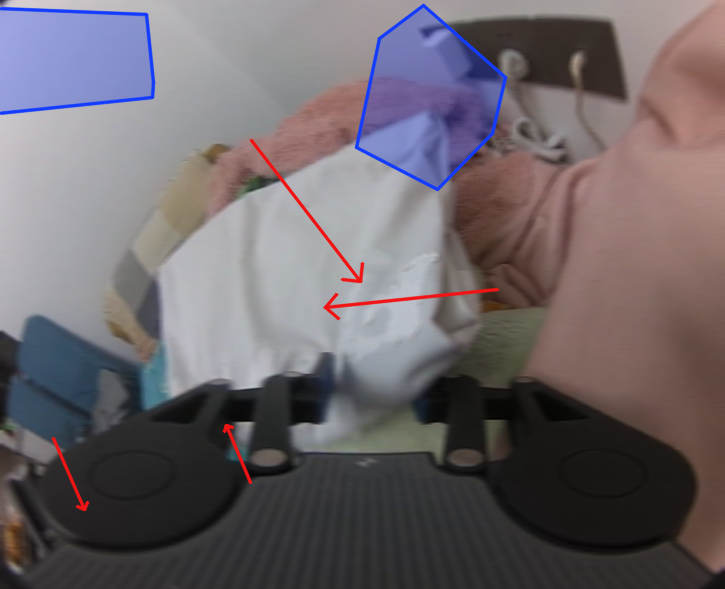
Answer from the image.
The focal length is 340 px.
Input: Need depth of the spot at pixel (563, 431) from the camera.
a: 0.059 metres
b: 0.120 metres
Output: a
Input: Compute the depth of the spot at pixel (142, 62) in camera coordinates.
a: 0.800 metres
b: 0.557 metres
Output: a
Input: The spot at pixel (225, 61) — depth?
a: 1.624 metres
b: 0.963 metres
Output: b
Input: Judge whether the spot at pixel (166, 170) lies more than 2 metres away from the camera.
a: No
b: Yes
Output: a
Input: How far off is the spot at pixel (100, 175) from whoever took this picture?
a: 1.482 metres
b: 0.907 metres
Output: b
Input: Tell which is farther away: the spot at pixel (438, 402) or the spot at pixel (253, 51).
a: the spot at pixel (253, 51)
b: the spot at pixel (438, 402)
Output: a
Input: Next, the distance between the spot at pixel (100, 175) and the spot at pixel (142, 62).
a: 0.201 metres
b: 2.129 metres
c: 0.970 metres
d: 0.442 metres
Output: d
